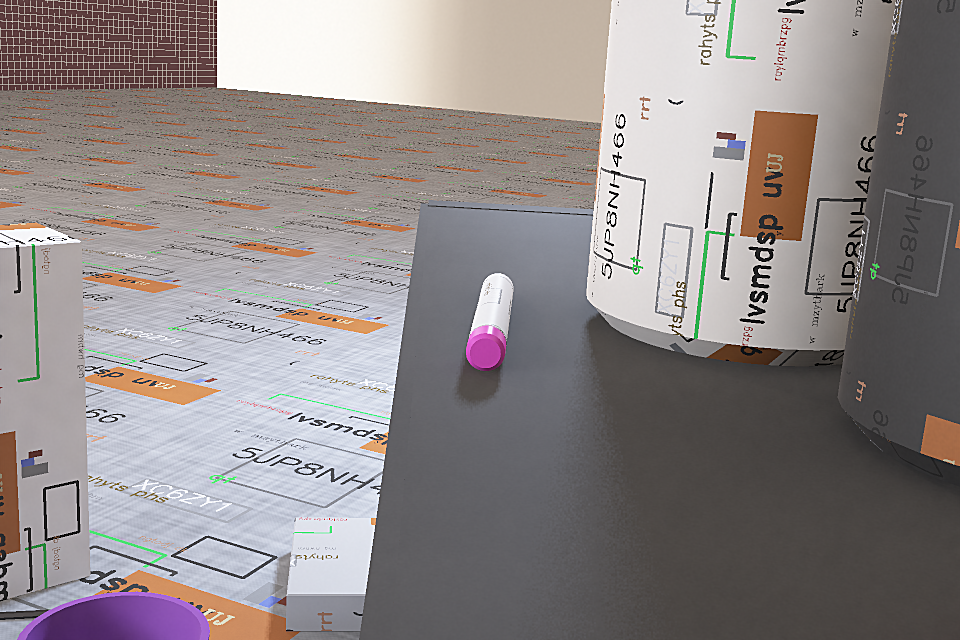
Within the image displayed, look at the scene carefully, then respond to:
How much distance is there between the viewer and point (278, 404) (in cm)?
96.8

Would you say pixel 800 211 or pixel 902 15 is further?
pixel 800 211

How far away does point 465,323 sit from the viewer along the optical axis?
30.3cm

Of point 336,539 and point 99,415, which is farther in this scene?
point 99,415

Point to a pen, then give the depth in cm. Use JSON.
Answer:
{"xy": [491, 324], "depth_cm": 26.7}

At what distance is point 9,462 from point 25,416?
0.03 metres

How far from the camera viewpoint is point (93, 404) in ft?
3.08

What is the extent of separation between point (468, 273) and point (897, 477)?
0.18 m

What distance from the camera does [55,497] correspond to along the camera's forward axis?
24.57 inches

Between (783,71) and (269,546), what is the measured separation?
52.9 centimetres

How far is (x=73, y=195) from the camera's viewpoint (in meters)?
2.02

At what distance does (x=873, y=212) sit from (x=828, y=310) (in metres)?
0.06

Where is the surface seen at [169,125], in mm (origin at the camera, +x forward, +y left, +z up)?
(3494, 979, 613)

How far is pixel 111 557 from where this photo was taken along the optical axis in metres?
0.68

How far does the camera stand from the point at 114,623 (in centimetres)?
42.6

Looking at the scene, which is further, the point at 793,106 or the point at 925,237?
the point at 793,106

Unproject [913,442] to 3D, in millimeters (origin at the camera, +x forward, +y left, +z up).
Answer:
(207, -81, -23)

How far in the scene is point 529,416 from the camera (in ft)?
0.76
